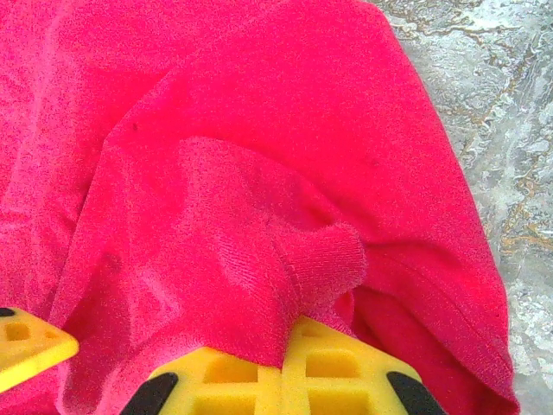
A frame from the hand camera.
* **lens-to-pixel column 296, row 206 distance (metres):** 0.214
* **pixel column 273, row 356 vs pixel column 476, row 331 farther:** pixel column 476, row 331
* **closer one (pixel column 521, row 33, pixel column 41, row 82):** pixel column 521, row 33
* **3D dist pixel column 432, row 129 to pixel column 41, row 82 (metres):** 0.321
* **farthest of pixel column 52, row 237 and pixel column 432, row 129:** pixel column 52, row 237
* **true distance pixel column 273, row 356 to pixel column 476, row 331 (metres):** 0.152
